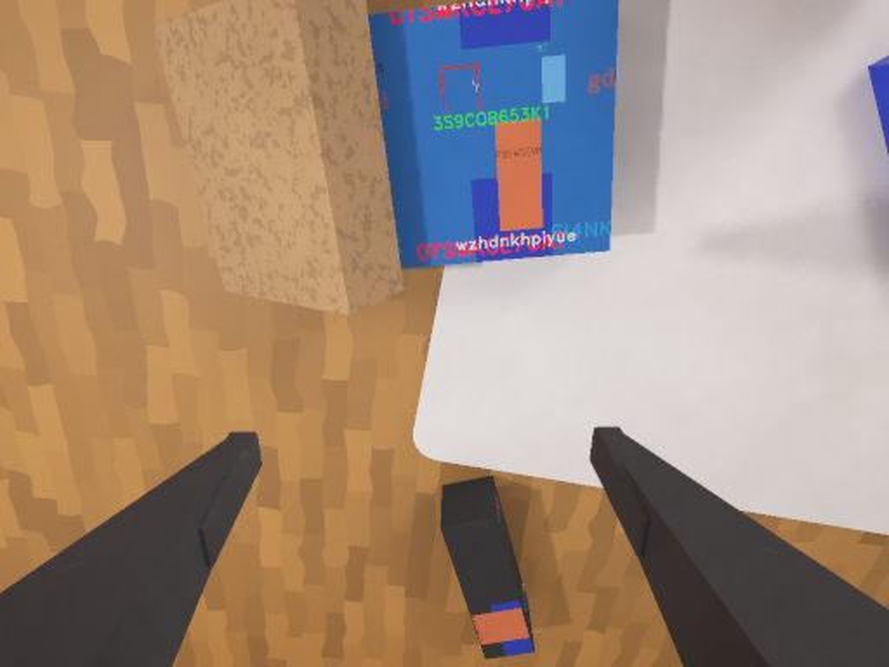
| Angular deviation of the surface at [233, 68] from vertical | 56° |
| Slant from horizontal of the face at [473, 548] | 0° |
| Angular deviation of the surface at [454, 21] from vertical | 90° |
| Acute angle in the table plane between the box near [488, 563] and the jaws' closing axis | 75° |
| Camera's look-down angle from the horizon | 66° |
